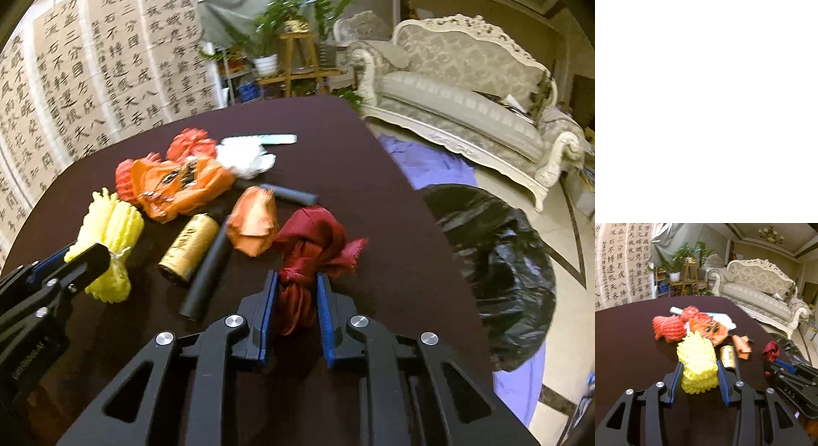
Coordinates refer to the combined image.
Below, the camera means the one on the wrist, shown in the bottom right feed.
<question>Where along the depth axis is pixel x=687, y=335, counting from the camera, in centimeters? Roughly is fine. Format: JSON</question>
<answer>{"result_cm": 20}</answer>
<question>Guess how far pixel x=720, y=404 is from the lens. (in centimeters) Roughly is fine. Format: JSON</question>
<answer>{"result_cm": 13}</answer>
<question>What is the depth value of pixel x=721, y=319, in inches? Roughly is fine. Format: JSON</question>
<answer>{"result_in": 10}</answer>
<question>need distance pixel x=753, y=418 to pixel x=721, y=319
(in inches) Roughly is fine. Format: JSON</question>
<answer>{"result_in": 9}</answer>
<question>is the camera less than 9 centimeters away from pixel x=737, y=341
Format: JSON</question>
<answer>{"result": false}</answer>
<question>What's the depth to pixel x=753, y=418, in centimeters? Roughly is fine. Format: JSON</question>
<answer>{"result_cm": 4}</answer>
